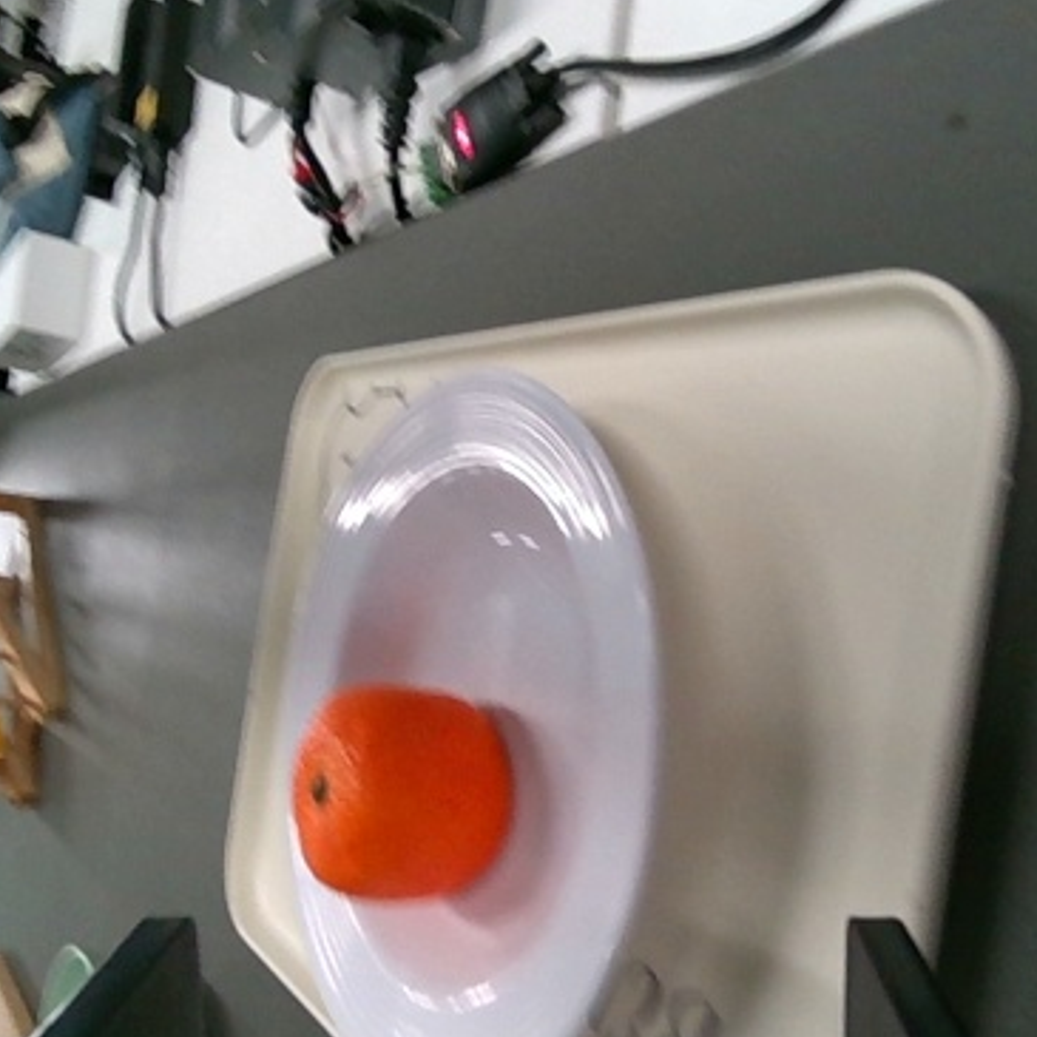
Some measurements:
(1) How far is the plate @ (481,575) from me, looking through this camera in centimeters? No need to be exact.
Solution: 39
(2) How far is the orange @ (404,788) from me, looking through this camera in centimeters? No need to be exact.
Solution: 33
(3) Would the orange @ (404,788) make it through a 10 cm-wide passage? Write 1 for yes and 0 for no.
Solution: 1
(4) Can you estimate how far the plate @ (481,575) is from the orange @ (404,788) in centimeters? No need to be exact.
Solution: 9
